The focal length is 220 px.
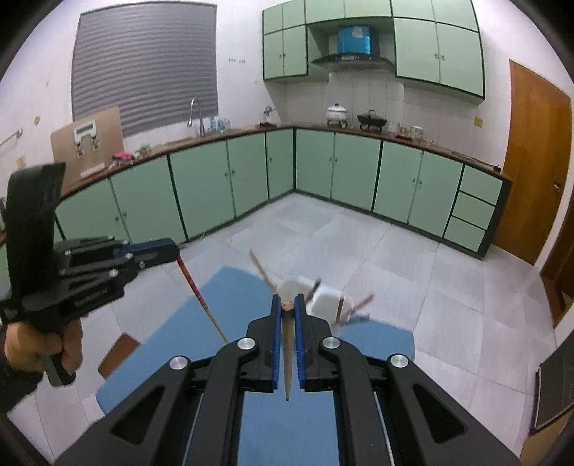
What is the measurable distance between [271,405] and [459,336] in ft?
3.94

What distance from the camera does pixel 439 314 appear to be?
106.9cm

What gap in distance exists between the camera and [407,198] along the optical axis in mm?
1738

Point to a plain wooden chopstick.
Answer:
(287,352)

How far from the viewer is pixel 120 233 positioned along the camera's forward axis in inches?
46.17

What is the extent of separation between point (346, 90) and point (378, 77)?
16.82 inches

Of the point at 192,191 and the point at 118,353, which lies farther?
the point at 192,191

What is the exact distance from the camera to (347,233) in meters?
1.82

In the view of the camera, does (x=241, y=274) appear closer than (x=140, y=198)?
Yes

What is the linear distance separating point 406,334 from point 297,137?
2207 millimetres

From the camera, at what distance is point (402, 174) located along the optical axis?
1.66 m

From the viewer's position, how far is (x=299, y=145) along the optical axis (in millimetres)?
2219

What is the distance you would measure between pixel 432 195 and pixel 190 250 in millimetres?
2072

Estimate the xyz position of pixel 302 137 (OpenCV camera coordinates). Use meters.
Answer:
(0.157, -1.134, 2.137)

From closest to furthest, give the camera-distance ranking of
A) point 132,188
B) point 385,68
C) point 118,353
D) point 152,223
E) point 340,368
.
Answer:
point 340,368, point 118,353, point 132,188, point 152,223, point 385,68

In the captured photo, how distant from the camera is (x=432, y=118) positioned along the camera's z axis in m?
1.60

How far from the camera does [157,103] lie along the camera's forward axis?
55.30 inches

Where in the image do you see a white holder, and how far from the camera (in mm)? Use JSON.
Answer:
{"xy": [324, 299], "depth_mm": 431}

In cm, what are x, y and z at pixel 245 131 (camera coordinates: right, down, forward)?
(-36.6, -98.9, 172.1)
